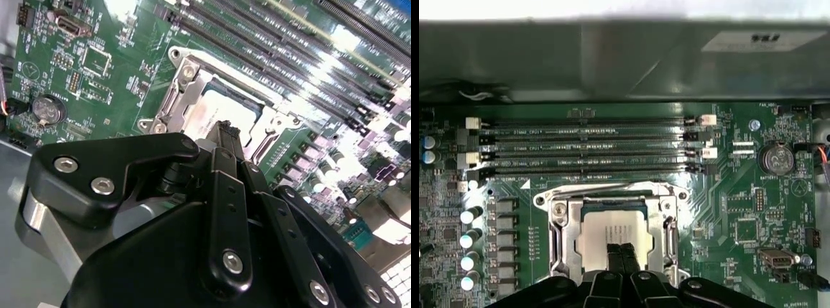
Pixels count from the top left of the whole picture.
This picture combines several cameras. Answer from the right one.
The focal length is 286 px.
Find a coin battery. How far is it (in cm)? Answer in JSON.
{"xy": [778, 159], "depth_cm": 19.0}
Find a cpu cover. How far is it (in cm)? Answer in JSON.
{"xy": [563, 228], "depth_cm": 18.1}
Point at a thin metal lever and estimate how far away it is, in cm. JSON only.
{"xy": [673, 231], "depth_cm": 18.5}
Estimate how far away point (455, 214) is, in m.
0.182
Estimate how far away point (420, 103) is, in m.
0.181
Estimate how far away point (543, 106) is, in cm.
18.5
